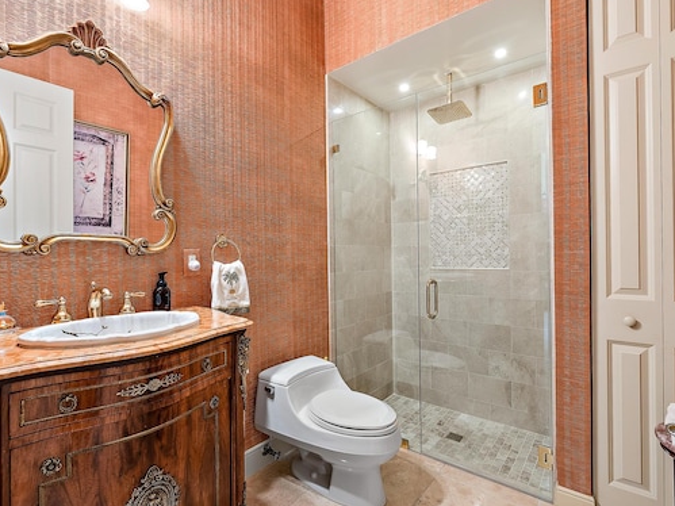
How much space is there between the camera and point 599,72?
1620 mm

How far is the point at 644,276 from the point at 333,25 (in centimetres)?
232

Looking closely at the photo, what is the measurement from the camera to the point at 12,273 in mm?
1257

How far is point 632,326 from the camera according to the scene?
1552 mm

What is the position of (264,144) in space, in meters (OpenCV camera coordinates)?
(-0.43, -0.63, 2.14)

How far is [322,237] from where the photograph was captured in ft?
8.31

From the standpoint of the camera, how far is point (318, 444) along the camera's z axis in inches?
67.7

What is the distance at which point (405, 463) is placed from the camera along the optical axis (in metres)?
2.12

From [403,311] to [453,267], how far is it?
52cm

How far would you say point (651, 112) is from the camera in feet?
4.98

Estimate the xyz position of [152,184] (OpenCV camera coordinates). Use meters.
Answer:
(-0.83, -0.30, 1.64)

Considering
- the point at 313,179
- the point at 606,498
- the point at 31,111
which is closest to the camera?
the point at 31,111

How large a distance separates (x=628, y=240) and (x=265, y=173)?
5.83 ft

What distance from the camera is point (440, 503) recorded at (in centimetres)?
178

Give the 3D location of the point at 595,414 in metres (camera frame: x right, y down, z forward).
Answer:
(1.13, 0.71, 1.63)

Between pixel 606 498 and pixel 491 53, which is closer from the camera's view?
pixel 606 498

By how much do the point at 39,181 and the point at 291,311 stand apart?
1380 millimetres

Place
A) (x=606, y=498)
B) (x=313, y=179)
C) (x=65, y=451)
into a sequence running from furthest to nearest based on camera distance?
(x=313, y=179) → (x=606, y=498) → (x=65, y=451)

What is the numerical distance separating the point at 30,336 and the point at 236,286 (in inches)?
33.2

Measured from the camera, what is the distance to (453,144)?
262 centimetres

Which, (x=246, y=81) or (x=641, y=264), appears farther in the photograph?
(x=246, y=81)

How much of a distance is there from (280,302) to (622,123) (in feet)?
6.11

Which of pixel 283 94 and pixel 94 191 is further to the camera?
pixel 283 94
